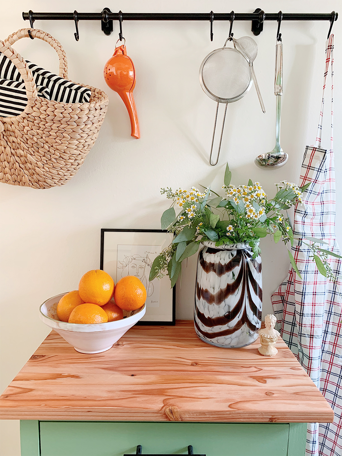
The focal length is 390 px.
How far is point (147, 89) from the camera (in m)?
0.955
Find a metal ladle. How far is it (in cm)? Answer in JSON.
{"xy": [277, 151], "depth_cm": 94.0}
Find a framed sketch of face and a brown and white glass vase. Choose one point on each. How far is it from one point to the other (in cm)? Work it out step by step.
Framed sketch of face: pixel (139, 266), depth: about 97.6 cm
Brown and white glass vase: pixel (227, 295), depth: about 84.3 cm
Difference across the image: about 20.6 cm
Depth difference = 97.6 - 84.3 = 13.3 cm
Straight-line distance = sqrt(difference across the image^2 + depth difference^2) = sqrt(20.6^2 + 13.3^2) = 24.5 cm
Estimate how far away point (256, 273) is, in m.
0.855
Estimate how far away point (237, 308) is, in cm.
84.2
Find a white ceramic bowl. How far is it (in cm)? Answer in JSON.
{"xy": [88, 332], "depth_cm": 78.0}
